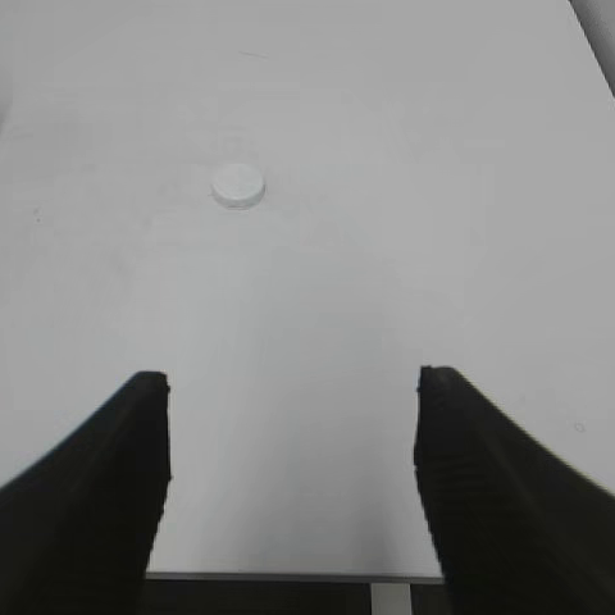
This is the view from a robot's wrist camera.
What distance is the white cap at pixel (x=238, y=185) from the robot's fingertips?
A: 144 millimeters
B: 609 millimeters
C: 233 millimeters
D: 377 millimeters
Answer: D
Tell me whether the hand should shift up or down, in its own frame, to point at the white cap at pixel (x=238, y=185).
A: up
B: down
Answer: B
